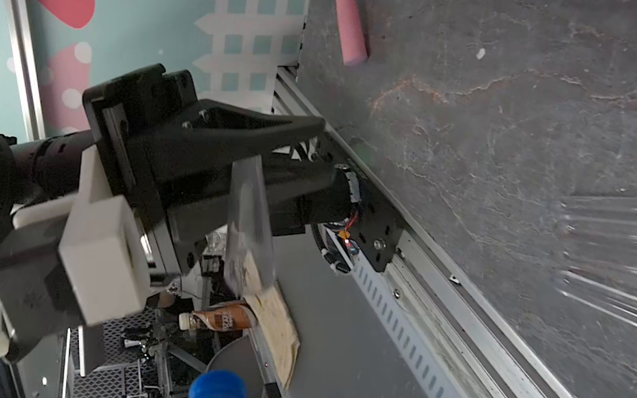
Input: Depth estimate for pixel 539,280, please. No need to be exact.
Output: Roughly 35 cm
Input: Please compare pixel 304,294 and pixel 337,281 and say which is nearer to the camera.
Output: Pixel 337,281
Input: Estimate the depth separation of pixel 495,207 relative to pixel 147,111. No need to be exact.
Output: Roughly 18 cm
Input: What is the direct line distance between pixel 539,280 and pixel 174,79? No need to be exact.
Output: Roughly 28 cm
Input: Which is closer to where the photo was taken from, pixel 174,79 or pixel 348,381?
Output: Pixel 174,79
